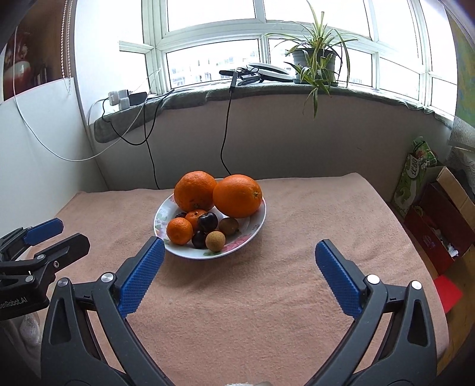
**Question:** Would you mind estimating how wide the tan round fruit at [215, 241] is? (in millimeters)
**Answer:** Approximately 24 mm.

**Question:** Which of these is closer to the viewer: the white flowered plate or the tan round fruit at [215, 241]?
**Answer:** The tan round fruit.

